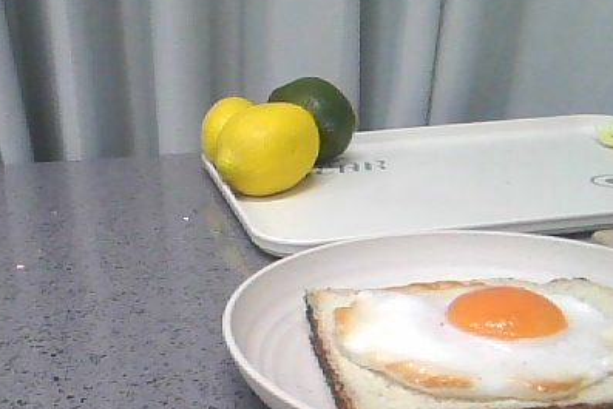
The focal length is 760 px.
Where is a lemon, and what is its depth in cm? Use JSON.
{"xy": [267, 145], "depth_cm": 50.9}
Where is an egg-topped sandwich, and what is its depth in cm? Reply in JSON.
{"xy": [491, 361], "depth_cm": 26.1}
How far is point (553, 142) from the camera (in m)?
0.64
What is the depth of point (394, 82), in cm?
70.4
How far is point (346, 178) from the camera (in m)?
0.57
